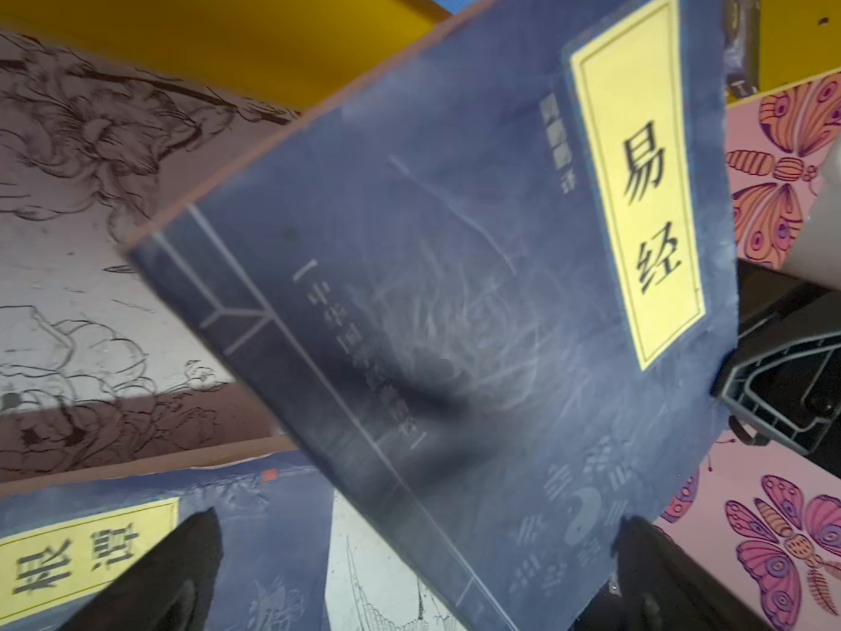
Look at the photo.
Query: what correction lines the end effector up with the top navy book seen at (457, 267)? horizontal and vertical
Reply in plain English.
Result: Shift it 0.009 meters right and 0.057 meters up.
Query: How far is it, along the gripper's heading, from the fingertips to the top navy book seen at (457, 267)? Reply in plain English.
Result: 0.017 meters more.
